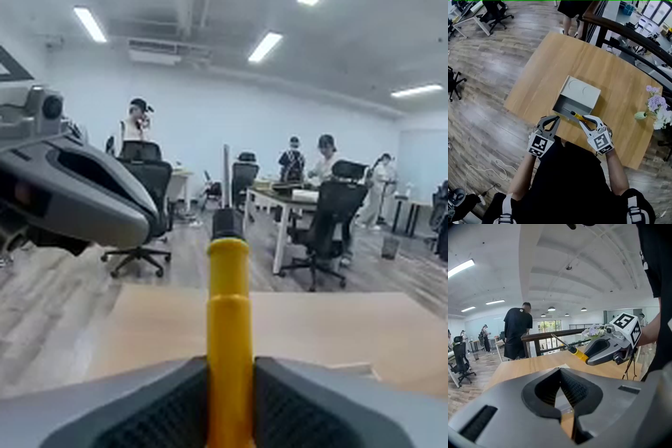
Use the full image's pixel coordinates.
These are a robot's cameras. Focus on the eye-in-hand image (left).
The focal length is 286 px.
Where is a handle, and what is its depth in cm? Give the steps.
Position in the image: (226, 352)
Opposite edges: (206, 362), (254, 360)
Span in pixels = √((254 − 206)² + (362 − 360)²) = 48 px
True span ≈ 1.8 cm
Depth = focal length × true span ÷ span in pixels = 286 × 1.8 ÷ 48 = 10.7 cm
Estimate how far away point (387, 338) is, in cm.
55.3
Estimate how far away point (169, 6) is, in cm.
373.9
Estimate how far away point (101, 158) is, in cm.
20.5
